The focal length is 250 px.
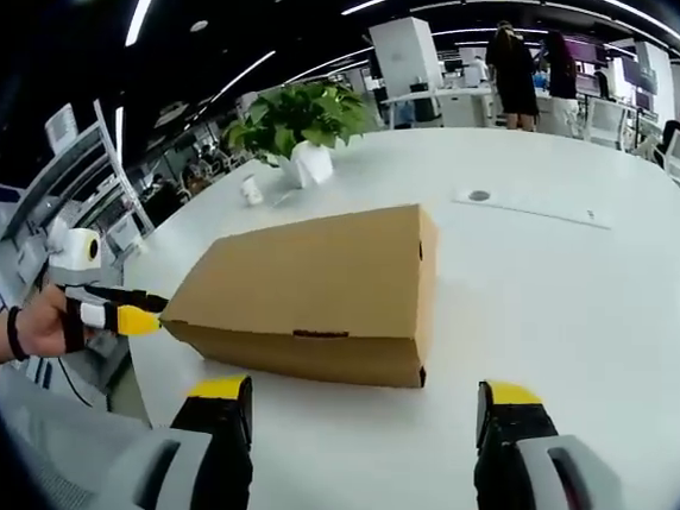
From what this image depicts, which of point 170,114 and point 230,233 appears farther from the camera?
point 170,114

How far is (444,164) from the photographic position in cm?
53.7

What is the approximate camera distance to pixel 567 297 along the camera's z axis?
18.3 cm

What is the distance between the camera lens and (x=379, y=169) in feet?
2.044

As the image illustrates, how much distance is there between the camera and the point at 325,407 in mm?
198

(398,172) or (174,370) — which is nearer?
(174,370)

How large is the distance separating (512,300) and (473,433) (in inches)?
5.66

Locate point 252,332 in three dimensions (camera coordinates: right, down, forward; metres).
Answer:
(-0.067, 0.057, 0.175)

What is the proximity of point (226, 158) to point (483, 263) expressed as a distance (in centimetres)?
558.4

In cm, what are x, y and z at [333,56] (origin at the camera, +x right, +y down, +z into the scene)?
(-28.6, -478.1, 466.3)

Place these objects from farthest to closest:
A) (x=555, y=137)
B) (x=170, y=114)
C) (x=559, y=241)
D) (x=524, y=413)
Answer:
(x=170, y=114) → (x=555, y=137) → (x=559, y=241) → (x=524, y=413)

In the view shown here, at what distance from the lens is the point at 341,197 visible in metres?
0.543

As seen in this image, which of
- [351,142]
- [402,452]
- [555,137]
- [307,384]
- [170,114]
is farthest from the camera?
[170,114]

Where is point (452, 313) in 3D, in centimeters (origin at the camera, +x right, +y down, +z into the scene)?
(11.3, 5.9, 23.2)

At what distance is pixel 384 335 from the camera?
0.447ft

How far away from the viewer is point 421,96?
2.897 metres

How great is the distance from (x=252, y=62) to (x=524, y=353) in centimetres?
632.1

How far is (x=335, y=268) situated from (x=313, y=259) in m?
0.029

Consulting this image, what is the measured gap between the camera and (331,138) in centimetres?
59.0

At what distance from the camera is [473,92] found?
7.332 feet

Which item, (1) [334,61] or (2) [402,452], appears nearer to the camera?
(2) [402,452]

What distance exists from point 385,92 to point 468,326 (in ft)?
19.397

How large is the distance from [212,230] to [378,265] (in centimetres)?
67.2
